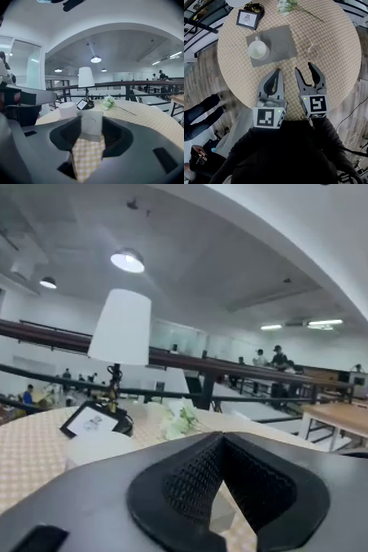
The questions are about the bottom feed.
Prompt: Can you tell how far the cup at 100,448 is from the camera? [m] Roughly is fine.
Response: 0.18

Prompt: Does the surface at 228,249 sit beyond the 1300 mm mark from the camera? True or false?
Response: True.

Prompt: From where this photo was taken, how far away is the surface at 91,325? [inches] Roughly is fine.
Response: 192

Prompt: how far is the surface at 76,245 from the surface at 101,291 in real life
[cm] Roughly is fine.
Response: 152

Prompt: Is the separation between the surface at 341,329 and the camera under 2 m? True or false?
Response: False.

